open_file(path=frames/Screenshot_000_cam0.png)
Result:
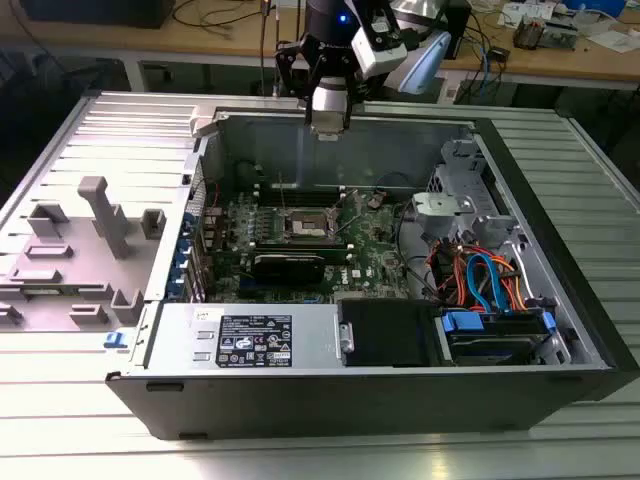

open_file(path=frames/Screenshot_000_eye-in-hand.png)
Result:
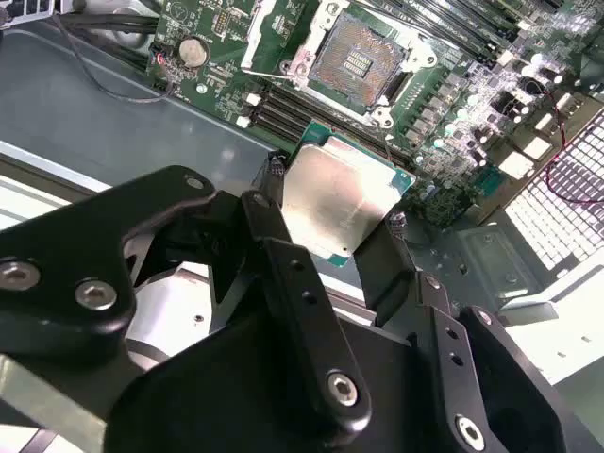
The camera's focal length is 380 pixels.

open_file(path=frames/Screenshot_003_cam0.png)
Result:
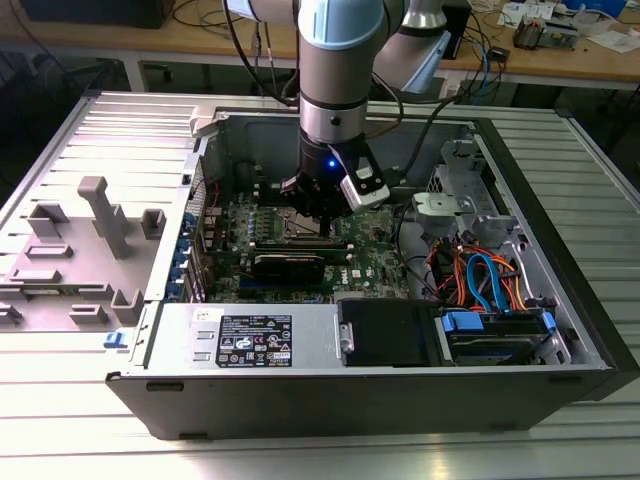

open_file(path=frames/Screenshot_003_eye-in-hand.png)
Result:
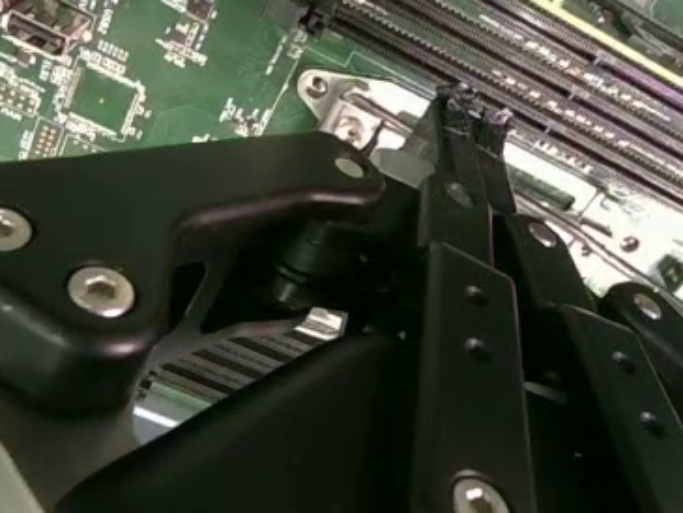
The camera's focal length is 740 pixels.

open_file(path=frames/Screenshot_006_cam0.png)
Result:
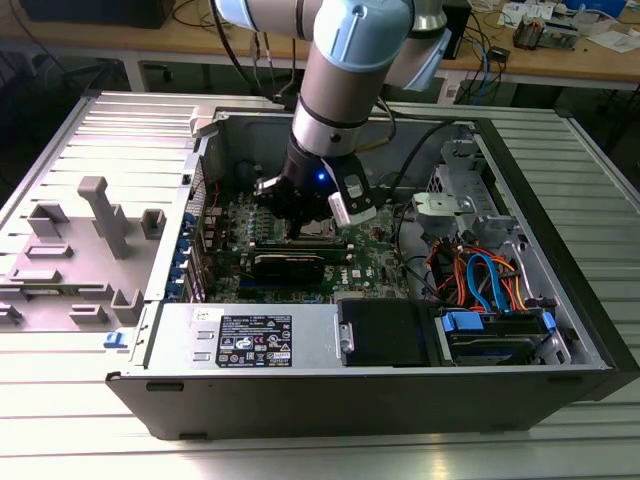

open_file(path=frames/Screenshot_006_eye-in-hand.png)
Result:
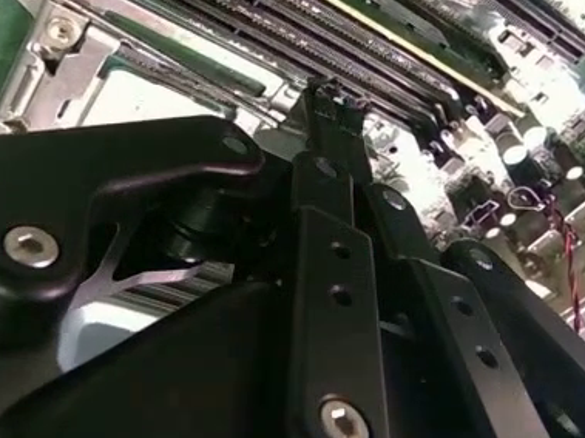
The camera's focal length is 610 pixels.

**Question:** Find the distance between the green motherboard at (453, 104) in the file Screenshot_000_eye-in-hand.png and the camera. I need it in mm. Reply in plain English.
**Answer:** Looking through the camera, the green motherboard at (453, 104) in the file Screenshot_000_eye-in-hand.png is about 299 mm away.

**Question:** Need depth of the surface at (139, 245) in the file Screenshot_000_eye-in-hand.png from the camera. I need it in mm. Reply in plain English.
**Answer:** The photo places the surface at (139, 245) in the file Screenshot_000_eye-in-hand.png at a depth of 86 mm.

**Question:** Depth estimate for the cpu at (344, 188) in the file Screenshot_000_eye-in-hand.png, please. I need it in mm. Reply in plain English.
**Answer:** The range from the camera to the cpu at (344, 188) in the file Screenshot_000_eye-in-hand.png is 151 mm.

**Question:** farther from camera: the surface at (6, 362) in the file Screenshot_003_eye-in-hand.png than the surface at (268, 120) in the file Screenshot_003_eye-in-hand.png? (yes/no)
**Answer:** No

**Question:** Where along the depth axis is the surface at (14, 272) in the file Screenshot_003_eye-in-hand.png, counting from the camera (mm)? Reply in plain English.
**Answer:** Seen from the camera, the surface at (14, 272) in the file Screenshot_003_eye-in-hand.png lies at a depth of 72 mm.

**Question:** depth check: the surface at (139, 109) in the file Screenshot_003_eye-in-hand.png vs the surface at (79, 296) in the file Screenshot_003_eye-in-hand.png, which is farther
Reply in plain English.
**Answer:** Between the surface at (139, 109) in the file Screenshot_003_eye-in-hand.png and the surface at (79, 296) in the file Screenshot_003_eye-in-hand.png, the greater distance from the camera belongs to the surface at (139, 109) in the file Screenshot_003_eye-in-hand.png.

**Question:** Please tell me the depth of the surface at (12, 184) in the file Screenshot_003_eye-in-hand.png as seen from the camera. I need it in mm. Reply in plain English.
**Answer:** The surface at (12, 184) in the file Screenshot_003_eye-in-hand.png sits 82 mm from the camera.

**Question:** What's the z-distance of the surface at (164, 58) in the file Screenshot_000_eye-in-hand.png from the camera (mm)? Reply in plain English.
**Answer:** The depth of the surface at (164, 58) in the file Screenshot_000_eye-in-hand.png is 277 mm.

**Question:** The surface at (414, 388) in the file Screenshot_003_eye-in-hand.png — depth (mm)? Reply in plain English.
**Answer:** The distance from the camera to the surface at (414, 388) in the file Screenshot_003_eye-in-hand.png comes out to 79 mm.

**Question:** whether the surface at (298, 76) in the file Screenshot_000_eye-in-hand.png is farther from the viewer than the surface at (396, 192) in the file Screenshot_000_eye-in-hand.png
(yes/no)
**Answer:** Yes

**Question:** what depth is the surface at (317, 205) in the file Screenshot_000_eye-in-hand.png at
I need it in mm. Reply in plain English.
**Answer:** The camera sees the surface at (317, 205) in the file Screenshot_000_eye-in-hand.png at a depth of 153 mm.

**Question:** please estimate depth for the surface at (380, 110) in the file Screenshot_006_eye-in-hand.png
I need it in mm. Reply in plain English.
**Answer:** Seen from the camera, the surface at (380, 110) in the file Screenshot_006_eye-in-hand.png lies at a depth of 193 mm.

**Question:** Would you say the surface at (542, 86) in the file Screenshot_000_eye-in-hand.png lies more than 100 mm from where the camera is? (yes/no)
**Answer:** Yes

